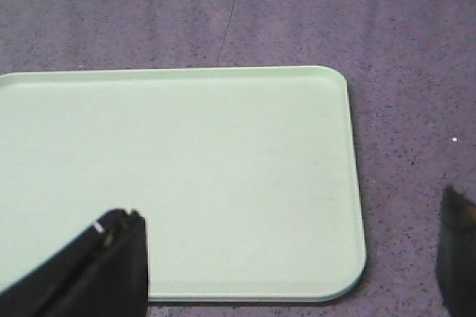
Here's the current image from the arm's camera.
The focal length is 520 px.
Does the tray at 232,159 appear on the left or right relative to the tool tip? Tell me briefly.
Should be left.
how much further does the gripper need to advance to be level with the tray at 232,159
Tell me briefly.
29.7 centimetres in the pointing direction.
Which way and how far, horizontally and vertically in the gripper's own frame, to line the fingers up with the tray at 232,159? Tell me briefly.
Move the gripper 4.3 centimetres left and 13.1 centimetres down.
